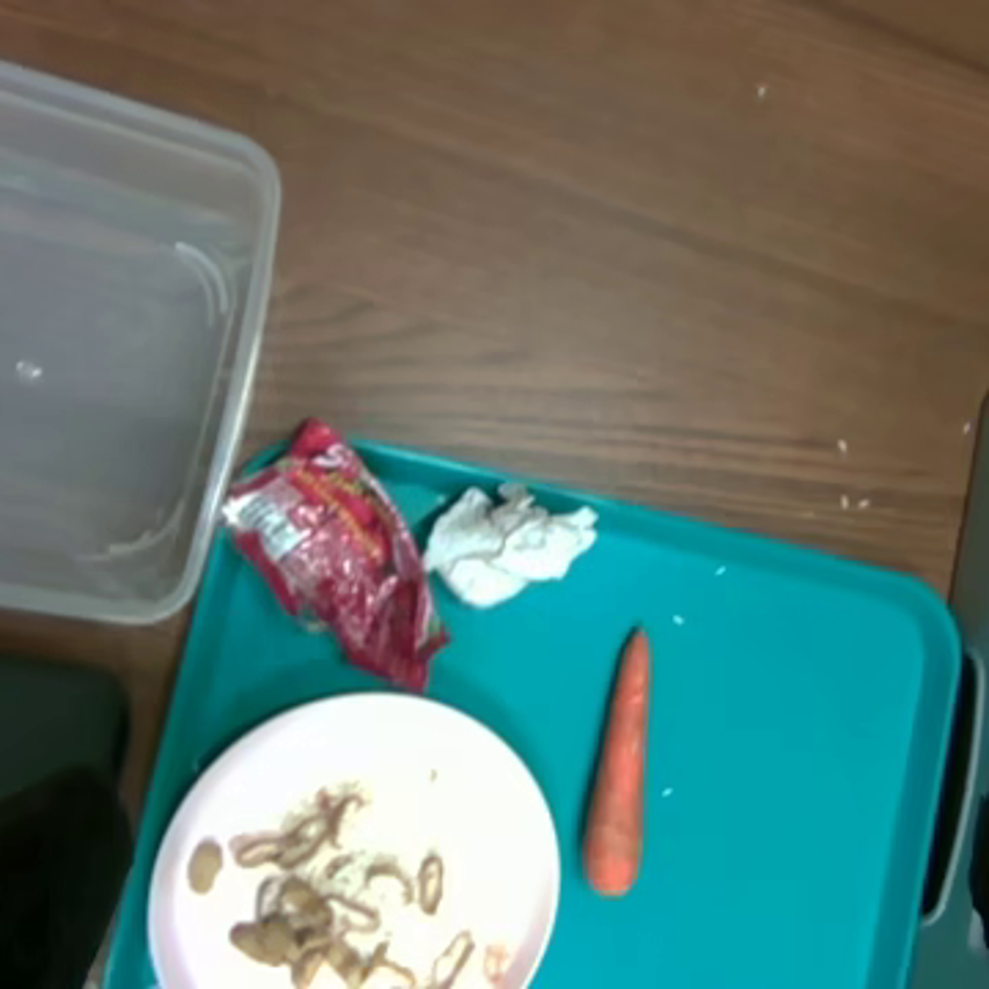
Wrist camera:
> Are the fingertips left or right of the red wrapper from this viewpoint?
Right.
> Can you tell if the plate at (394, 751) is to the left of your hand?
Yep.
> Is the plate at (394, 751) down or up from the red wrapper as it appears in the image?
Down.
